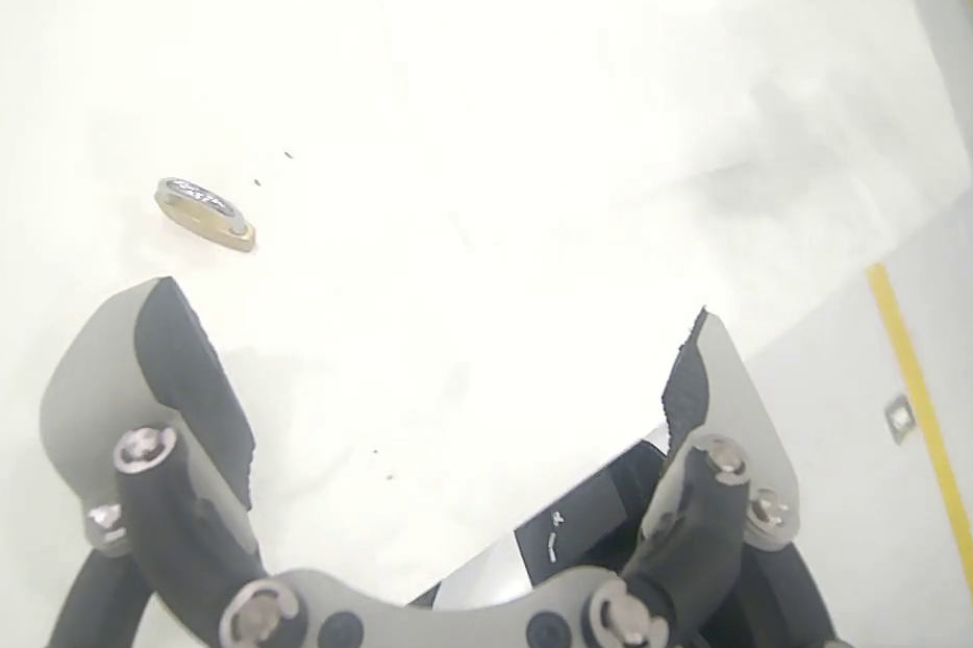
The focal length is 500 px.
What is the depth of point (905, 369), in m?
1.525
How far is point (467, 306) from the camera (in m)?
0.310
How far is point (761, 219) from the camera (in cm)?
41.6
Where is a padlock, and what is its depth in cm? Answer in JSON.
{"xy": [205, 216], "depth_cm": 23.1}
